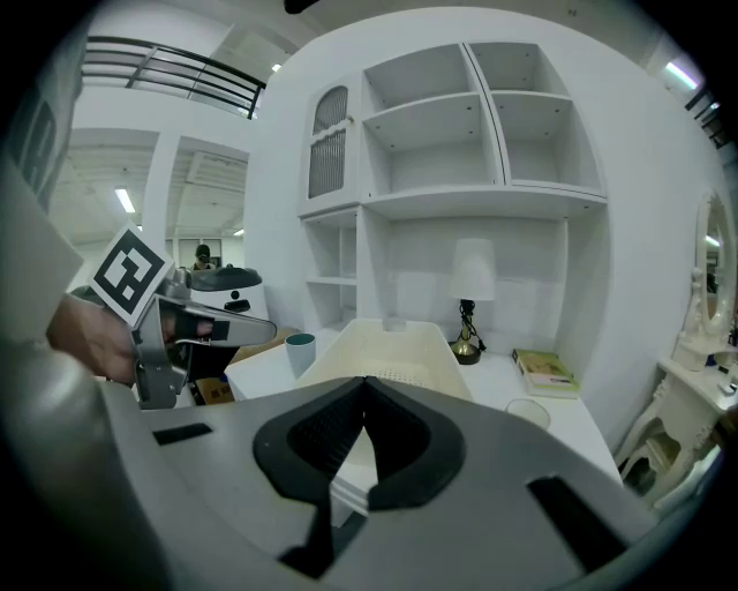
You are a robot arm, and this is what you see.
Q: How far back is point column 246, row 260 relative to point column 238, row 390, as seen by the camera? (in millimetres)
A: 1189
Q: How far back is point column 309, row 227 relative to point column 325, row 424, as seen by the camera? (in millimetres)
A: 612
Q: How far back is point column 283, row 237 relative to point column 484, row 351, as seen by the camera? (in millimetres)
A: 580
